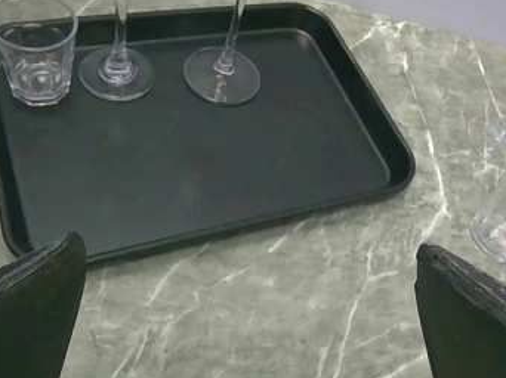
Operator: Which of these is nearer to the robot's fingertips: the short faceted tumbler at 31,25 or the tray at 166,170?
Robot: The tray
